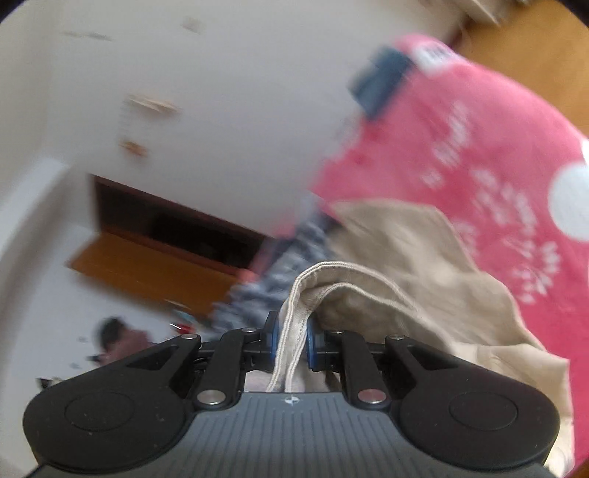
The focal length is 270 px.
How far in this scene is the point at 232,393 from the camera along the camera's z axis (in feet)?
0.197

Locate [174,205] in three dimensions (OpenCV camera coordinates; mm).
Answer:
(-1006, -401, 2187)

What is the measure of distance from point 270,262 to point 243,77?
121.9 centimetres

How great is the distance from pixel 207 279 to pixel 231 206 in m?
0.825

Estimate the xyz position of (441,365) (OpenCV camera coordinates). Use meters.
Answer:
(0.047, 0.036, 0.072)

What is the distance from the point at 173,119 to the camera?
157.2cm

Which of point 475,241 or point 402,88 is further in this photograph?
point 402,88

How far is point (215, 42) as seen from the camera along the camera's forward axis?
3.914ft

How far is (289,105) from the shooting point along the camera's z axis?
152.4 cm

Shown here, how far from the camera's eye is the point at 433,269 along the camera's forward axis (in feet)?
1.274

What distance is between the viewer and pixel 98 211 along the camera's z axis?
7.190 ft

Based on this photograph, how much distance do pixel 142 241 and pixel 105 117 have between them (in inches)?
50.14

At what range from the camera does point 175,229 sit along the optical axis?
2426 millimetres

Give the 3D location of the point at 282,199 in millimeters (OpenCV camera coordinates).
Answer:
(-77, -405, 2108)

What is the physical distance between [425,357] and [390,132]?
0.705 m

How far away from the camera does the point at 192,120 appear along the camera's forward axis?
1593 millimetres

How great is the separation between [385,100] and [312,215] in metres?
0.450

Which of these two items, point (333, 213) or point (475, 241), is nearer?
point (475, 241)

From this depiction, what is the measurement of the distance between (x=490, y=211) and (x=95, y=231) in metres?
3.092

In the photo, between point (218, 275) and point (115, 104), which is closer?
point (115, 104)

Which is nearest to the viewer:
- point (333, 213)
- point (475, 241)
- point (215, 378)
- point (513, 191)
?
point (215, 378)

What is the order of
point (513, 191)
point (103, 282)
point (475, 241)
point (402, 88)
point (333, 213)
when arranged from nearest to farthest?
point (513, 191), point (475, 241), point (402, 88), point (333, 213), point (103, 282)

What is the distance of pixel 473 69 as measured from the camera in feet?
1.264
